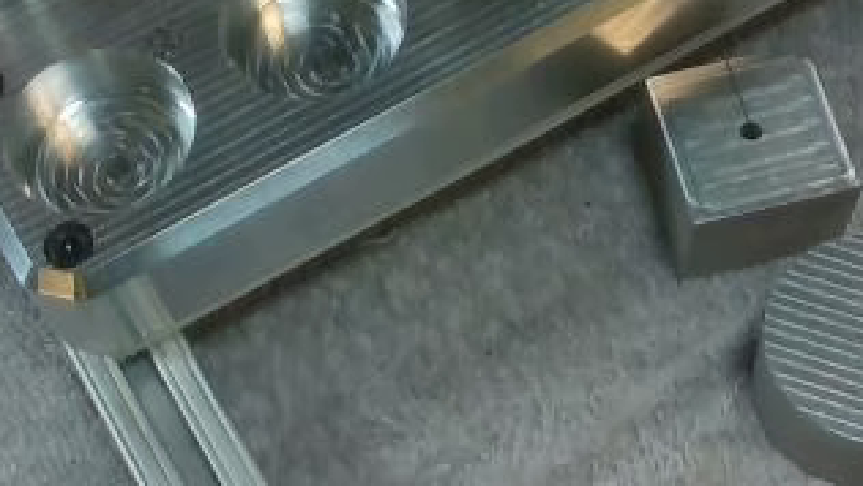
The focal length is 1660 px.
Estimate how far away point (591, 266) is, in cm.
39.6
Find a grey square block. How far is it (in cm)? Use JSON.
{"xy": [752, 165], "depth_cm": 37.2}
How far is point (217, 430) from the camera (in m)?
0.361
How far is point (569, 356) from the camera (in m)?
0.387
